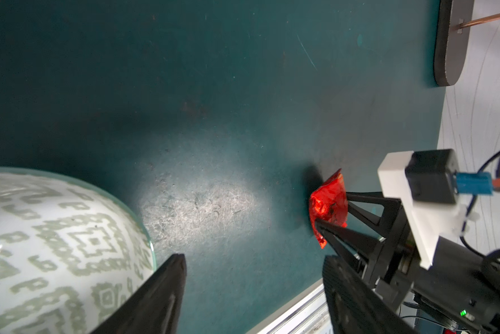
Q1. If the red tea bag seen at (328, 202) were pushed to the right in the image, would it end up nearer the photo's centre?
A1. No

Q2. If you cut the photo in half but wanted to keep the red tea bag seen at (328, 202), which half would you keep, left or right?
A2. Right

